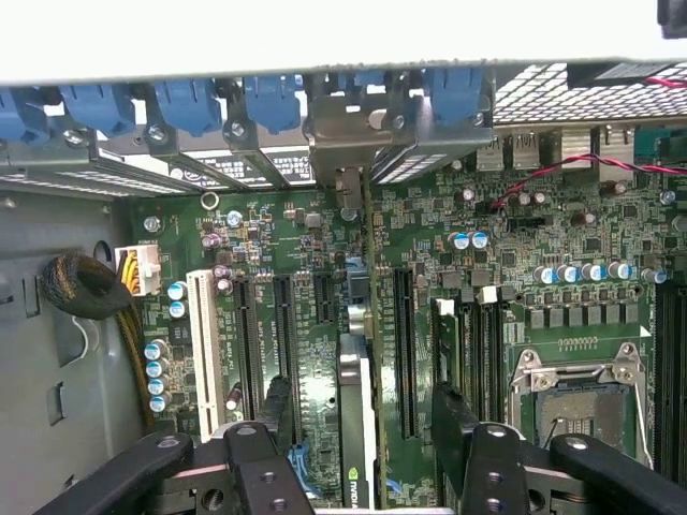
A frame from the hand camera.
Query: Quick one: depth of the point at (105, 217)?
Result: 202 millimeters
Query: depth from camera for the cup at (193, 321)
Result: Cup not visible
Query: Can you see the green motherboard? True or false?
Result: True
